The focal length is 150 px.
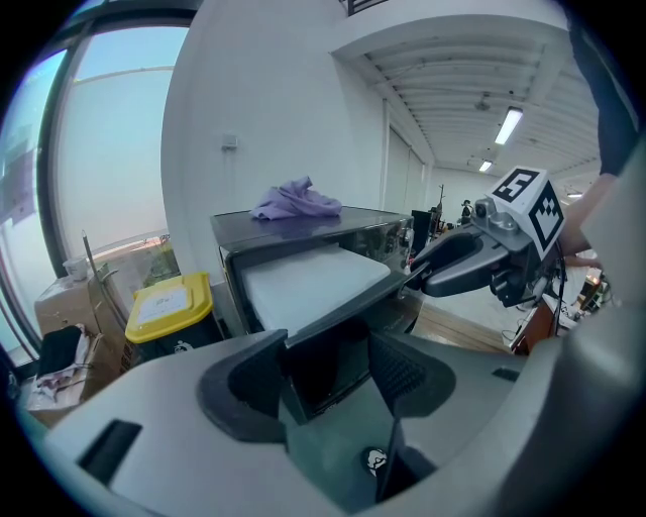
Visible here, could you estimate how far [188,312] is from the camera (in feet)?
1.340

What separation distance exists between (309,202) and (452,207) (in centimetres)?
601.8

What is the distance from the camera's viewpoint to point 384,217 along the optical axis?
40.6cm

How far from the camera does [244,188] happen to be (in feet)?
2.646

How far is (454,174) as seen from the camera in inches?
150.95

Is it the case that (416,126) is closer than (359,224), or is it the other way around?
(359,224)

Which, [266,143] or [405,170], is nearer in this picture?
[266,143]

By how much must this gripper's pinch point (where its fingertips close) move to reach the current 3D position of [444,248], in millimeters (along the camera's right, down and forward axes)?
(153, -65, 66)

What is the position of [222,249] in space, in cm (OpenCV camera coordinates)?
(-12.5, -0.9, 16.4)

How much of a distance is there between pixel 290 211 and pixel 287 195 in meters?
0.041

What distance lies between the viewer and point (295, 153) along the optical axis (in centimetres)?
96.3

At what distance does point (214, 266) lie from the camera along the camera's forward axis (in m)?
0.794

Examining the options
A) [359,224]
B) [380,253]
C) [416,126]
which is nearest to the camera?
[359,224]

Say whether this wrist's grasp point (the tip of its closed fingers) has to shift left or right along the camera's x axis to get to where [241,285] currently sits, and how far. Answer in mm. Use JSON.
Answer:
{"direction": "left", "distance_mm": 110}

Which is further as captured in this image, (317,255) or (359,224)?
(359,224)

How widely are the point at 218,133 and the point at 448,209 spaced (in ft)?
20.250

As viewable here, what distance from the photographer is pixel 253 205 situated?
88.1 centimetres

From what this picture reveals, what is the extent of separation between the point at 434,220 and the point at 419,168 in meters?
1.896

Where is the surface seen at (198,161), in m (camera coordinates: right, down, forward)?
(-0.661, -0.500, 0.573)

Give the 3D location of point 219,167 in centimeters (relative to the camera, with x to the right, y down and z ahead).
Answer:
(-58.2, -49.6, 66.4)

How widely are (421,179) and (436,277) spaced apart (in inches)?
226.36

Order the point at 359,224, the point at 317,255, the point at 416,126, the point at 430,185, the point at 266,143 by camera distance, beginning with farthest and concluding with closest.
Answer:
the point at 430,185, the point at 416,126, the point at 266,143, the point at 359,224, the point at 317,255

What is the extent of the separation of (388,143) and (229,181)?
2.179m

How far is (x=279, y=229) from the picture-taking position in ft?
0.592

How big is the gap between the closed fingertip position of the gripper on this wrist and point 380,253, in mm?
269

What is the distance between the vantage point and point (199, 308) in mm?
442

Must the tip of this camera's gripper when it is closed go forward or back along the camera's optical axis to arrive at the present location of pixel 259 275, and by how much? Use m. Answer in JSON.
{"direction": "forward", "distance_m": 0.041}
